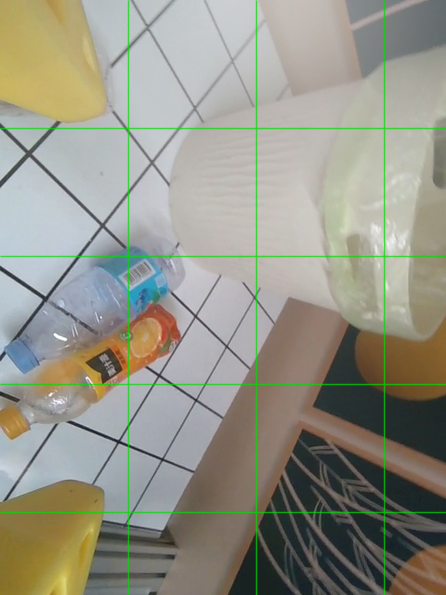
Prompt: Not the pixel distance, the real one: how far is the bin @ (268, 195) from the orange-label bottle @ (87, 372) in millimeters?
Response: 249

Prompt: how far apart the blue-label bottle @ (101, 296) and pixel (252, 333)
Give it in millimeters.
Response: 352

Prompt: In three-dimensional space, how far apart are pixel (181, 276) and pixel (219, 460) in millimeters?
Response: 421

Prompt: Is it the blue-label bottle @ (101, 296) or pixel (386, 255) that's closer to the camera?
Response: pixel (386, 255)

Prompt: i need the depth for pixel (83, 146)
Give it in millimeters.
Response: 375

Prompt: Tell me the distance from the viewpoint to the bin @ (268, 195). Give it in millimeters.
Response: 349

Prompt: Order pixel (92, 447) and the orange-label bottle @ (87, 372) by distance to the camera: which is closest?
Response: orange-label bottle @ (87, 372)

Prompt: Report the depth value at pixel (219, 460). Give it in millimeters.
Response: 684

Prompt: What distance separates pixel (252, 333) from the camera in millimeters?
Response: 666

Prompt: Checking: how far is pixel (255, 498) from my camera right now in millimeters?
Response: 618

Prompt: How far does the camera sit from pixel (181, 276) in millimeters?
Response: 426

